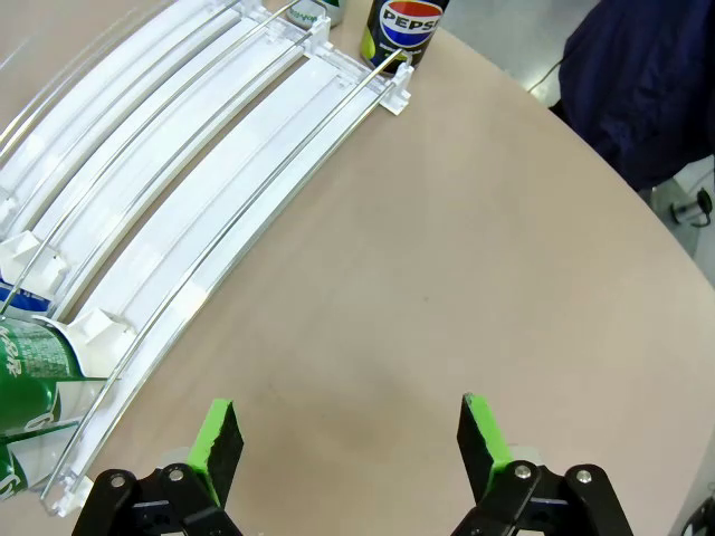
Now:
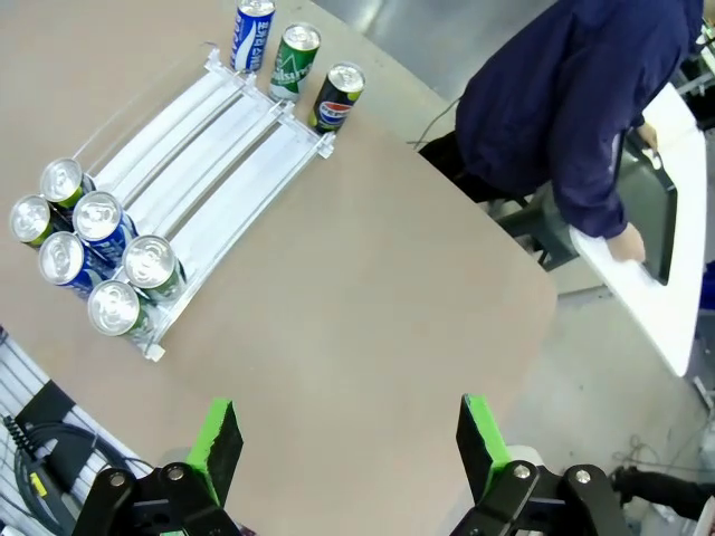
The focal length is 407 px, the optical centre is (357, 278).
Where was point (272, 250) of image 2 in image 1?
[295, 297]
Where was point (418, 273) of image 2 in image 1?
[571, 323]
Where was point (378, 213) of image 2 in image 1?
[499, 215]
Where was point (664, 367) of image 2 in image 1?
out of view
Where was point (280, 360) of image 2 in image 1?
[320, 513]
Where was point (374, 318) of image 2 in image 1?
[501, 420]
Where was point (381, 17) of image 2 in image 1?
out of view
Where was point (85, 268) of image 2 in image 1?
out of view
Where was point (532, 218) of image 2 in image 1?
hidden
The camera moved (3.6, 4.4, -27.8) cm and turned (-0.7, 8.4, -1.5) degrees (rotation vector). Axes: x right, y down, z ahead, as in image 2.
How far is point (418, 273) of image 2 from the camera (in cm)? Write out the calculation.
Match in image 1: (571, 323)
Lens distortion: too large to triangulate
Depth by eye ≈ 59.1 cm
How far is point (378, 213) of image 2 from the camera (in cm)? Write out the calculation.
Match in image 1: (499, 215)
Lens distortion: too large to triangulate
Depth by eye ≈ 58.6 cm
